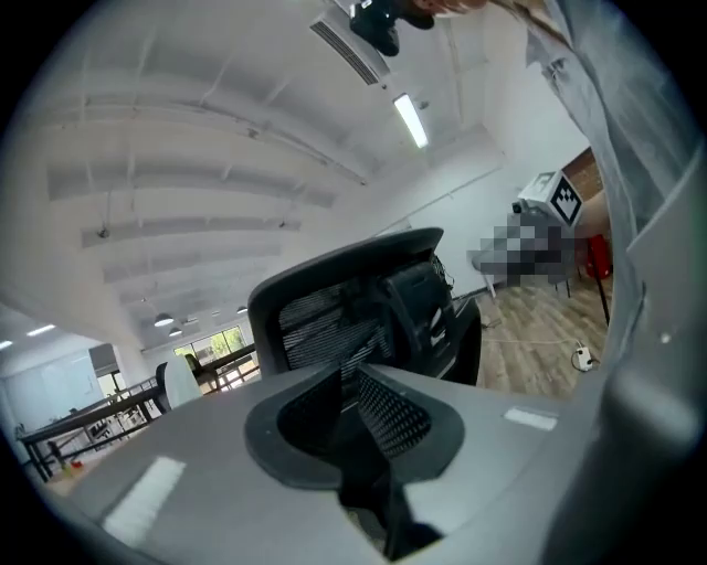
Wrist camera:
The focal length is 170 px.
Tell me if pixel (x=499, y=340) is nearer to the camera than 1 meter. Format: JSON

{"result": false}

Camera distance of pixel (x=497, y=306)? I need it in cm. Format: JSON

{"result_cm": 213.5}

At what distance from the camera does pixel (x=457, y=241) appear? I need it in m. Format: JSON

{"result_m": 2.920}

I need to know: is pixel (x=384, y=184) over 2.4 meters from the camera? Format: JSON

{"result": true}

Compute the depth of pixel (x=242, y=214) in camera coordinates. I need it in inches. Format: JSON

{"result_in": 121.3}

